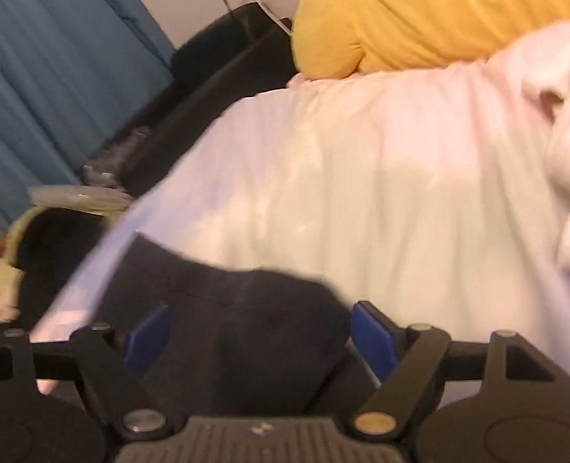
How far is the spot at pixel 251,194 to the spot at pixel 204,128?
(A) 0.590 m (B) 0.233 m (C) 0.371 m (D) 0.147 m
-> A
Work out how far the spot at pixel 253,174 is from the camera's viewpoint.
(A) 0.375 m (B) 0.769 m
-> A
the spot at pixel 204,128 or the spot at pixel 473,146 nearer to camera
(A) the spot at pixel 473,146 (B) the spot at pixel 204,128
-> A
The spot at pixel 552,139 — depth?
(A) 0.115 m (B) 0.189 m (C) 0.070 m
-> B
What is the depth value of the spot at pixel 13,249?
(A) 0.897 m (B) 1.715 m
-> A
Estimate the depth separation of the spot at pixel 251,194 relative to the spot at pixel 432,130.
(A) 0.068 m (B) 0.148 m (C) 0.320 m (D) 0.031 m
-> A
Length of the straight line joining the spot at pixel 552,139 and the spot at pixel 432,130?
(A) 0.073 m (B) 0.152 m (C) 0.218 m (D) 0.106 m
-> D
